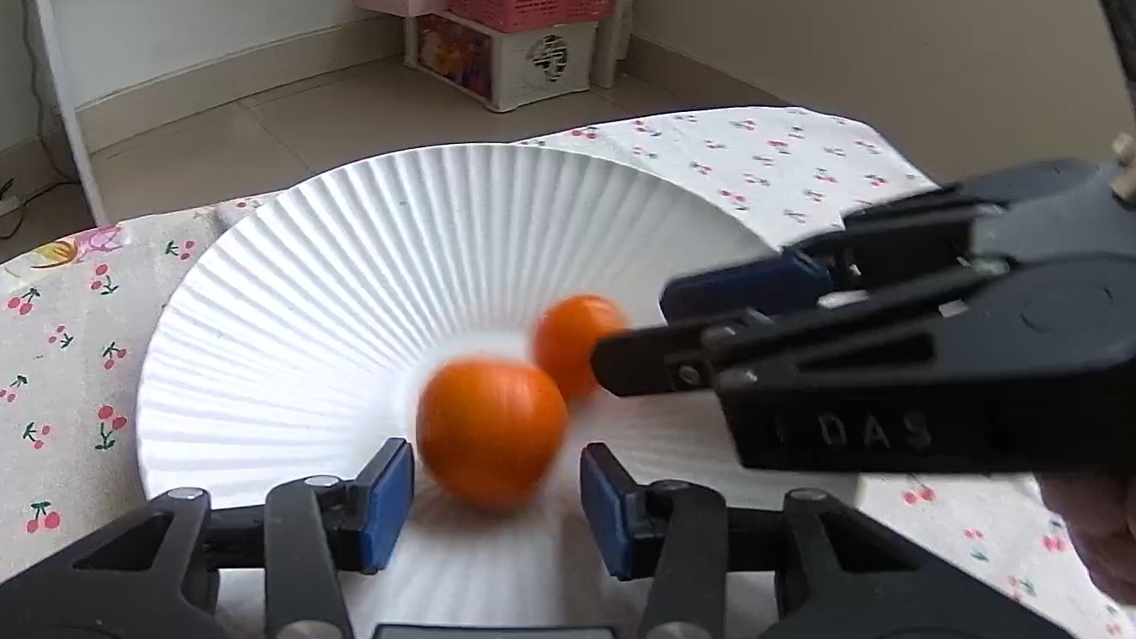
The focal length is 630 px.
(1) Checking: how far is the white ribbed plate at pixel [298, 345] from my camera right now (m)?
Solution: The white ribbed plate at pixel [298, 345] is at a depth of 0.192 m.
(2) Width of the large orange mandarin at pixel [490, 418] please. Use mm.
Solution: From the image, the width of the large orange mandarin at pixel [490, 418] is estimated at 37 mm.
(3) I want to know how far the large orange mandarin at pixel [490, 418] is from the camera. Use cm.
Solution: Along the camera's viewing axis, the large orange mandarin at pixel [490, 418] is 15.0 cm out.
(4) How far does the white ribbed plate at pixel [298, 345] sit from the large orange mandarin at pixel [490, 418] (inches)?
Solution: The actual distance between the large orange mandarin at pixel [490, 418] and the white ribbed plate at pixel [298, 345] is close to 3.0 in.
